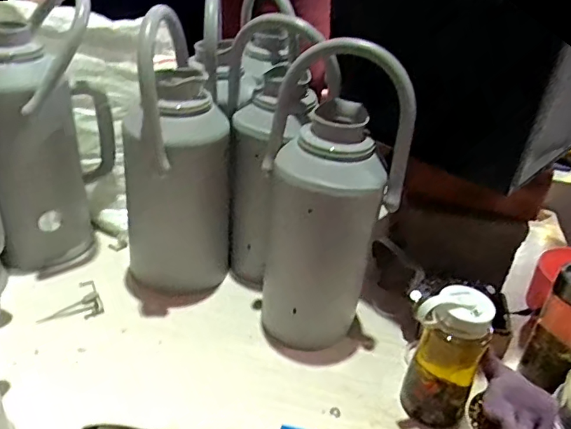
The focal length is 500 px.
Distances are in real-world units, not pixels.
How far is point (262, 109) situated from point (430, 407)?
479mm

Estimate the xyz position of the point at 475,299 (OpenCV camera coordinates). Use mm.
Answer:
(232, 103, 606)

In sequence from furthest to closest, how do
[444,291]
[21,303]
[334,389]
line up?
[21,303], [334,389], [444,291]

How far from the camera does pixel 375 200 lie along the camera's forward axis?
669mm

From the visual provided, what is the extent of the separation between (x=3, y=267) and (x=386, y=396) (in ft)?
2.138

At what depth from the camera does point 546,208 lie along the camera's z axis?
3.739ft

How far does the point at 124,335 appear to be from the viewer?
76.2cm

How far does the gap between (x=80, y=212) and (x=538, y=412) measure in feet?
2.544

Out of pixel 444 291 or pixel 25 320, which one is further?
pixel 25 320

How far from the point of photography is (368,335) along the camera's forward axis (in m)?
0.814

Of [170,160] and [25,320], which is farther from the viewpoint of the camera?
[25,320]

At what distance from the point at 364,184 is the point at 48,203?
1.735ft

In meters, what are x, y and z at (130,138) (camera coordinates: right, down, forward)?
(-0.222, -0.109, 0.711)

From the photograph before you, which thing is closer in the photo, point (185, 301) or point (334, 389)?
point (334, 389)

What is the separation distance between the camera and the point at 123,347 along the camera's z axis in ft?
2.445

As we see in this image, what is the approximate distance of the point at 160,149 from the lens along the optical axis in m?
0.681

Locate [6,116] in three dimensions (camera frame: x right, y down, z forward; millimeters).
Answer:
(-403, -142, 718)

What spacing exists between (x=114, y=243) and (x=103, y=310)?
18.5 cm

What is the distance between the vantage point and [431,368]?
27.10 inches

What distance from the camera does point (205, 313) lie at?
801 millimetres

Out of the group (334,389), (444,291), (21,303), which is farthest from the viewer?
(21,303)

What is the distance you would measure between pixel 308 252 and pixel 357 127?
19.9 centimetres

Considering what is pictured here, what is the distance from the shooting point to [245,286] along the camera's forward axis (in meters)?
0.870
